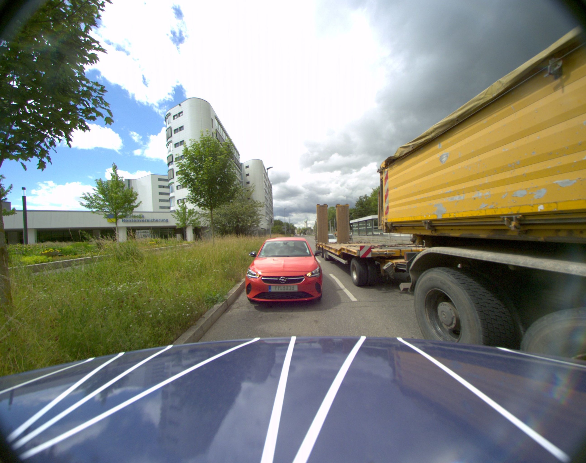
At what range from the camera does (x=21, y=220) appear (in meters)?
27.4

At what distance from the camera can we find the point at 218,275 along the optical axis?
619 cm

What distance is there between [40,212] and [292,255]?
136ft

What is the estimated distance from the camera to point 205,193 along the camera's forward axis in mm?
10357

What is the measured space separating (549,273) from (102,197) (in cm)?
2099

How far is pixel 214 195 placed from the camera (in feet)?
34.9

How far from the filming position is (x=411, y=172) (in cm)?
263

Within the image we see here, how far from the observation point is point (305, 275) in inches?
168

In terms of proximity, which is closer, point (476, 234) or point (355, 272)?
point (476, 234)

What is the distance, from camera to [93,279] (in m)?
5.15

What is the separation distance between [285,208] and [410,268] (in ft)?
177

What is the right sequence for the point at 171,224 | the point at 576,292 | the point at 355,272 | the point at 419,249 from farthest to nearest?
the point at 171,224 → the point at 355,272 → the point at 419,249 → the point at 576,292

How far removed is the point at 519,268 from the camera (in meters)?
1.88

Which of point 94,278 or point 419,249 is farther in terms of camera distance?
point 94,278

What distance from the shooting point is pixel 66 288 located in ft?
15.9

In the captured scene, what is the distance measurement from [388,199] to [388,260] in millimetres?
2271

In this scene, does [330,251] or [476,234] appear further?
[330,251]

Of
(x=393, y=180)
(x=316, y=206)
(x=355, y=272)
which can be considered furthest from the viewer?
(x=316, y=206)

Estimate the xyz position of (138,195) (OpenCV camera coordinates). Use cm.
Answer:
(-1278, -315, 1690)

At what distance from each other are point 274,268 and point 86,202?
1794 centimetres

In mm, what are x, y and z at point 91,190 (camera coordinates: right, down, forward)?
(-15023, -3228, 15251)

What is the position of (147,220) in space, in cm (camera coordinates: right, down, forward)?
(-2440, -221, 3436)

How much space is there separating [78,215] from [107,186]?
23246 mm
